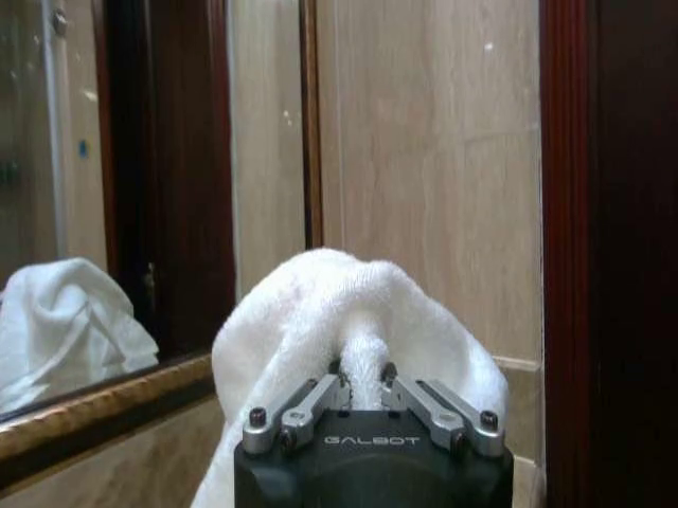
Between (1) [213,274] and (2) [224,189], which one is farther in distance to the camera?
(1) [213,274]

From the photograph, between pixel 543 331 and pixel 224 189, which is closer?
pixel 543 331

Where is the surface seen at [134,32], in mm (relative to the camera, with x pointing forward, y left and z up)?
(1333, 814, 646)

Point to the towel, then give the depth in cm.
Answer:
[350,307], 21.3 cm

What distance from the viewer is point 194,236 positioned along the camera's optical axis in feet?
3.900

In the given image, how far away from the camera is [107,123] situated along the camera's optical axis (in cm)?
126.7

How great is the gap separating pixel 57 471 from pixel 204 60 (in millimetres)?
1007

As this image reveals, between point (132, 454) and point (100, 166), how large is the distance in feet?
3.974

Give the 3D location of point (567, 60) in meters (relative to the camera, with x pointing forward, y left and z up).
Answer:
(0.522, -0.335, 0.220)

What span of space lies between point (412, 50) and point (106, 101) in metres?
1.170

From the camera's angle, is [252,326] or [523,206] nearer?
[252,326]

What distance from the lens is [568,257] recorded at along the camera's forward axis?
0.525 meters

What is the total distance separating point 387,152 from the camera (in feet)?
2.345

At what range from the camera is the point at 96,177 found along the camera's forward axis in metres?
1.369

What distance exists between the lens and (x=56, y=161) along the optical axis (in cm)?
150.0

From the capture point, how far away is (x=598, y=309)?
20.50 inches

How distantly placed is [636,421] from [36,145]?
215.2 cm

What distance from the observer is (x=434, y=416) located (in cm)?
13.0
